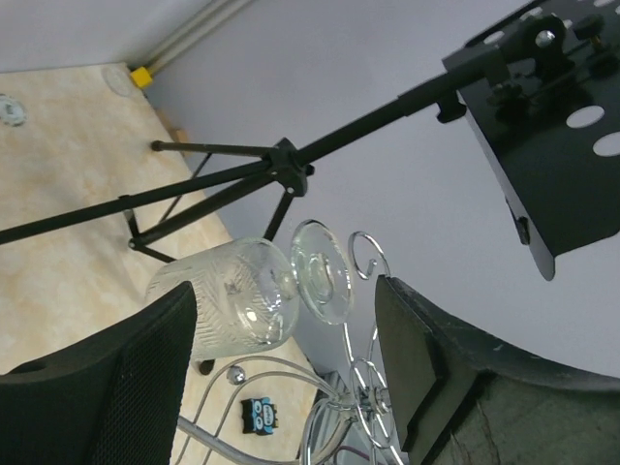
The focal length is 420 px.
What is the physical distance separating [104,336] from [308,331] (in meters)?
0.822

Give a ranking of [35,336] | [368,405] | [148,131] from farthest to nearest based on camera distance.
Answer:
[148,131] → [35,336] → [368,405]

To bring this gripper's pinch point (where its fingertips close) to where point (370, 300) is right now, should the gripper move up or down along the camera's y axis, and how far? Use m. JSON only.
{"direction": "down", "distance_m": 0.116}

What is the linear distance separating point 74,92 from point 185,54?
228 mm

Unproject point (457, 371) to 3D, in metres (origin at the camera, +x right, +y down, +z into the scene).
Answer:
(0.027, 0.026, 0.078)

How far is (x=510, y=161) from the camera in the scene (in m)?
0.317

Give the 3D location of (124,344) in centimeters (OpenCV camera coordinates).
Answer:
(-3.9, 2.3, 8.5)

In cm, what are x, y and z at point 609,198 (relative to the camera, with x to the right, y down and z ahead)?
(16.8, -1.9, 24.0)

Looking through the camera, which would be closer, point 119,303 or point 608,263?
point 119,303

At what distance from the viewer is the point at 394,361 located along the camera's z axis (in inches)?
4.77

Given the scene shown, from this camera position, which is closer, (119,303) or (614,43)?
(614,43)

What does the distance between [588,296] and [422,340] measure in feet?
2.554

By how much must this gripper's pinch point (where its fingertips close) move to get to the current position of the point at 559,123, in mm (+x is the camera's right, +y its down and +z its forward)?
(190, -99, 164)

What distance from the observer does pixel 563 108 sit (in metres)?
0.322

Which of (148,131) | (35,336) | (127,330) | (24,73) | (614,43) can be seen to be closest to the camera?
(127,330)

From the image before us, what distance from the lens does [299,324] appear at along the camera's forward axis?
2.898ft

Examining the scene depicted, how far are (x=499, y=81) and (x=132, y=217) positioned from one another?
428mm

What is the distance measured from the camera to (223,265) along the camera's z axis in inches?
9.41

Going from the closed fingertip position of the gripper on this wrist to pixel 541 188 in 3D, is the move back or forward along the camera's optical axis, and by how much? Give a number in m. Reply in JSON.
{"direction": "forward", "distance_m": 0.129}

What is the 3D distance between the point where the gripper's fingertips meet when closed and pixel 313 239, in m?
0.087

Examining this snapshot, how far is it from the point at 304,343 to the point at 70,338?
1.780ft

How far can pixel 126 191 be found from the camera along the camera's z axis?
0.587 meters

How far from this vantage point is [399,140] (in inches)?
27.54

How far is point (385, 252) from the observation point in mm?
787

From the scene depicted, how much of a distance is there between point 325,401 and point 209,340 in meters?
0.677

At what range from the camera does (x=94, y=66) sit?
2.036 ft

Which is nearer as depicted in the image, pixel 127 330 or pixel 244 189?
pixel 127 330
